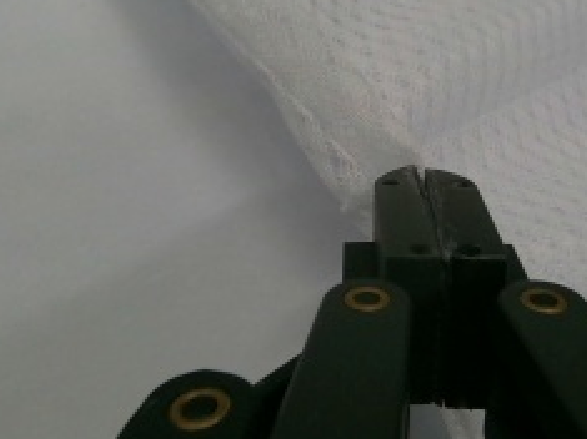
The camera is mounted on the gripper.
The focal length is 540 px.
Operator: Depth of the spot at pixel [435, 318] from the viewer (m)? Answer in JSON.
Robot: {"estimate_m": 0.081}
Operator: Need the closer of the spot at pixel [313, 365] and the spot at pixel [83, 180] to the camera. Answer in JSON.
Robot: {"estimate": "spot at pixel [313, 365]"}
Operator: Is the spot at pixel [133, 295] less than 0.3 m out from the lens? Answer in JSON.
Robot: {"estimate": true}
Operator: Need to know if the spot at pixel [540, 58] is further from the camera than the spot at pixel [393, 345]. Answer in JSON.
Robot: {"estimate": true}
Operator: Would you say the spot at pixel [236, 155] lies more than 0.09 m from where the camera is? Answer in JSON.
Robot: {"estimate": true}
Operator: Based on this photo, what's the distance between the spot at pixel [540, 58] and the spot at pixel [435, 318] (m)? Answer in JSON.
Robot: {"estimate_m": 0.121}
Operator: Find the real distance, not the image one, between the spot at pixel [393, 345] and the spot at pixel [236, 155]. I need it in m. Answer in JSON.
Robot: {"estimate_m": 0.086}
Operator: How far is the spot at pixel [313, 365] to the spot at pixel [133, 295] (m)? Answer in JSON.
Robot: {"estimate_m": 0.070}
